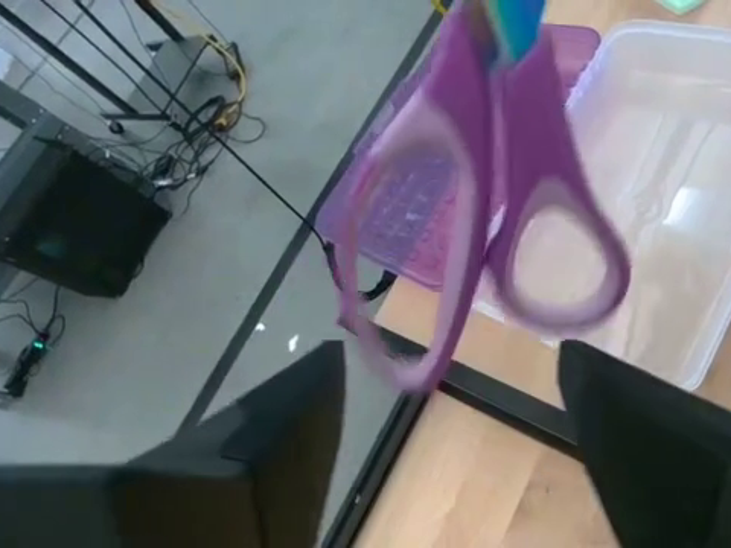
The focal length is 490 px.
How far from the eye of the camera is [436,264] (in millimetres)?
335

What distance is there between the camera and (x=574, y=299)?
272mm

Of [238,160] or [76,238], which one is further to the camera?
[238,160]

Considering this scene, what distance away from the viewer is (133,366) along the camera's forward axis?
6.671 ft

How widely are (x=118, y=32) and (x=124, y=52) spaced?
0.189m

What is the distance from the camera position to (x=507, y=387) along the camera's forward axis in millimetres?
298

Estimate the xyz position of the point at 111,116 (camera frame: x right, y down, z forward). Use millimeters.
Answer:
(-1307, -818, 2680)

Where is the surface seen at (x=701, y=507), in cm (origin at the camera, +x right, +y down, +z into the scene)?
(4.3, 3.0, 5.9)

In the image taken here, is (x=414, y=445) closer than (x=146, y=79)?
Yes

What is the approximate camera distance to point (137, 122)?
2.659 meters

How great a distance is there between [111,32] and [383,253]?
304.7 centimetres

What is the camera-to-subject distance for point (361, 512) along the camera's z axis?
1.412 feet

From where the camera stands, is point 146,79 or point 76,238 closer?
point 76,238

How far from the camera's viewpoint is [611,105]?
0.307 meters

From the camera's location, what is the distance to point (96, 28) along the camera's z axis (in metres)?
2.740

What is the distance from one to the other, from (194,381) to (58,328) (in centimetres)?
99.4

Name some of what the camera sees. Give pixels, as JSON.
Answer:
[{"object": "purple-handled scissors", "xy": [506, 229]}]

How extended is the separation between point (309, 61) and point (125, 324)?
1467 millimetres
